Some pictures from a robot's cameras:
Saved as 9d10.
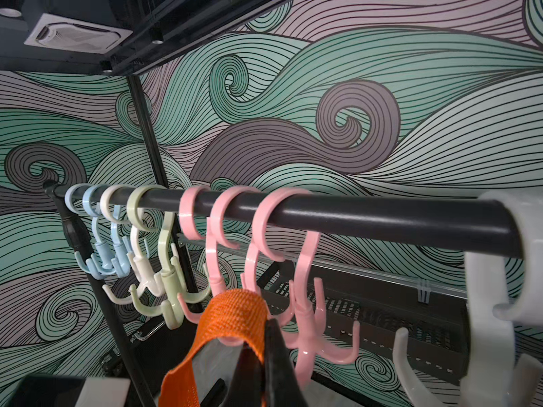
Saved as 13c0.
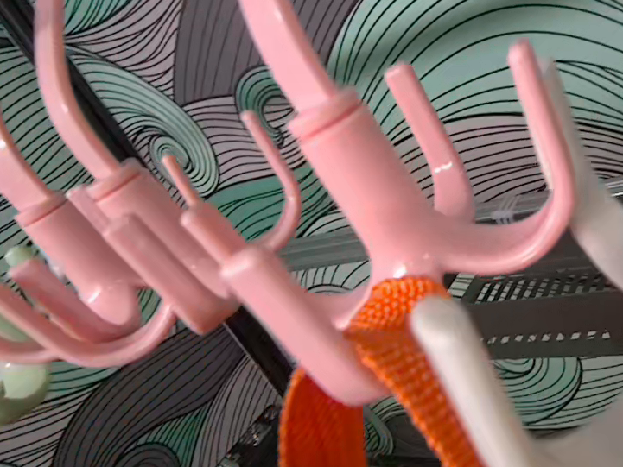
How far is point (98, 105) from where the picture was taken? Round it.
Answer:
0.92 metres from the camera.
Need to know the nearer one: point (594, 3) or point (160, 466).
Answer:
Point (594, 3) is closest.
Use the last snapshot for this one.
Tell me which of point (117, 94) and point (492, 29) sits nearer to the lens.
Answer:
That's point (492, 29).
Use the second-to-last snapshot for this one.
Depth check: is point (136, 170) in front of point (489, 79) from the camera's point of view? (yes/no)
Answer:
no
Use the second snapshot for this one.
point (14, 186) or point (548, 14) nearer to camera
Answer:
Point (14, 186), by the look of it.
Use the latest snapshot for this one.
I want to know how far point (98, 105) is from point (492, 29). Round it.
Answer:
Around 0.59 metres, point to point.
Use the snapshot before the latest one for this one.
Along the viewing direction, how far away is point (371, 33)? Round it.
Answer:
Its depth is about 0.41 metres.
